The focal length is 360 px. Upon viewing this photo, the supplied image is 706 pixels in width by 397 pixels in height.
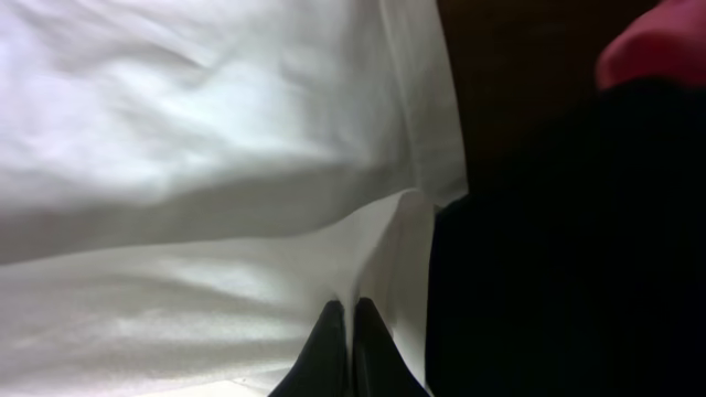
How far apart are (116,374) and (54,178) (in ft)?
0.329

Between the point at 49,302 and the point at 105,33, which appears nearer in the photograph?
the point at 105,33

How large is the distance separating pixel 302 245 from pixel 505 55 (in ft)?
0.348

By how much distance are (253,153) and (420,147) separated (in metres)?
0.069

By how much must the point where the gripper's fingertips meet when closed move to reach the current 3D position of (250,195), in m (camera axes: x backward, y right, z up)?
(-0.059, -0.042, 0.035)

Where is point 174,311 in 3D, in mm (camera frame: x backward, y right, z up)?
(-164, -80, -53)

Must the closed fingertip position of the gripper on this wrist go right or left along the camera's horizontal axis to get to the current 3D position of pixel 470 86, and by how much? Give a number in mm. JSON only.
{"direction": "right", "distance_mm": 44}

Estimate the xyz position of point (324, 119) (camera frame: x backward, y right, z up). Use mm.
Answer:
(-143, -10, 31)

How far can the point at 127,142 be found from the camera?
0.159 metres

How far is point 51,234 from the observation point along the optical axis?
6.73 inches

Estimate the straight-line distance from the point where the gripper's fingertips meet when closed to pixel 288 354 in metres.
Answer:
0.076

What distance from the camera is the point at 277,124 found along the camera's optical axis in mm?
147

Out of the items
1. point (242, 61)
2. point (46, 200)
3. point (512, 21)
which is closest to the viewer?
point (512, 21)

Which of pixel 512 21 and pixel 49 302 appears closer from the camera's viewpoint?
pixel 512 21

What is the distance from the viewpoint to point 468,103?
5.11 inches

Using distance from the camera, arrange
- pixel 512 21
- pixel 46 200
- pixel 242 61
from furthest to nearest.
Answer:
pixel 46 200
pixel 242 61
pixel 512 21

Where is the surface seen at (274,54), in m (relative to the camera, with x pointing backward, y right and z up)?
(-0.141, -0.030, 0.056)

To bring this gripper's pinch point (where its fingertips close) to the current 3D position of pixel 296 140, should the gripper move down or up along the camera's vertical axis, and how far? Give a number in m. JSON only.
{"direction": "up", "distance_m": 0.058}

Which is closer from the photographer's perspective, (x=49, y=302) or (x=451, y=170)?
(x=451, y=170)

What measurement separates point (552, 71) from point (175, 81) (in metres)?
0.145

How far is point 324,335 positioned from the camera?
73 mm

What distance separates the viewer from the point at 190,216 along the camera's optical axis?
16.0 cm

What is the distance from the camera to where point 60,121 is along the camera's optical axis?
0.163m

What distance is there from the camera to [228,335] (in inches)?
6.32

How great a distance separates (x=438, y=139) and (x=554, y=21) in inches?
2.14

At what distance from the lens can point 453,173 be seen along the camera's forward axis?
5.33 inches

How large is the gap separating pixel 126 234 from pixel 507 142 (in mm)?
170
